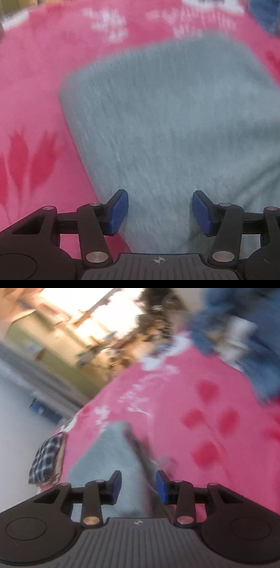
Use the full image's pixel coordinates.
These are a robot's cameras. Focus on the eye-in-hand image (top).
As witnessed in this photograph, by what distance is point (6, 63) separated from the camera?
0.346 metres

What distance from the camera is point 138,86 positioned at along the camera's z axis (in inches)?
8.21

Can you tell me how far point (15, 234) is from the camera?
0.228 ft

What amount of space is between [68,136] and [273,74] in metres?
0.367

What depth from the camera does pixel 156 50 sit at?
222 millimetres

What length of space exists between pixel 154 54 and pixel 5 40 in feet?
1.324

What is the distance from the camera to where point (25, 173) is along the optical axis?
23.0 centimetres

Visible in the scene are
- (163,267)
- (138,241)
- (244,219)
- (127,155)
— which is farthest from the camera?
(127,155)

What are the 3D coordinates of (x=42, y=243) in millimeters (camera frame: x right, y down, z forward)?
(-36, 36, 64)

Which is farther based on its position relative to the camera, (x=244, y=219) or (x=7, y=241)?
(x=244, y=219)

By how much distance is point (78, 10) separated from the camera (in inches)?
17.31

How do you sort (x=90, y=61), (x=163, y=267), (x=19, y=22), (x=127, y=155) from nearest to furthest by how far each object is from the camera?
(x=163, y=267), (x=127, y=155), (x=90, y=61), (x=19, y=22)

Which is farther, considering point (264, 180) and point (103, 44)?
point (103, 44)

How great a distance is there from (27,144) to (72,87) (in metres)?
0.102

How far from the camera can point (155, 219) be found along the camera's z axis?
0.137 metres

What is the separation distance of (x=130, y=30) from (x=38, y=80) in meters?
0.198

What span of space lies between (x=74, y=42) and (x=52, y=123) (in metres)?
0.190

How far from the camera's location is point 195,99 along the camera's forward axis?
0.197 metres

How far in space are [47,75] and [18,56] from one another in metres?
0.114

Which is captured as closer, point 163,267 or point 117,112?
point 163,267

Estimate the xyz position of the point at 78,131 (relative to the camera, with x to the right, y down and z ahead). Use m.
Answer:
(-0.060, -0.008, 0.201)

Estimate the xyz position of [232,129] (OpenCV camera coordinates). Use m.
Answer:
(0.079, -0.009, 0.172)

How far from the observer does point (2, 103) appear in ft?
0.958
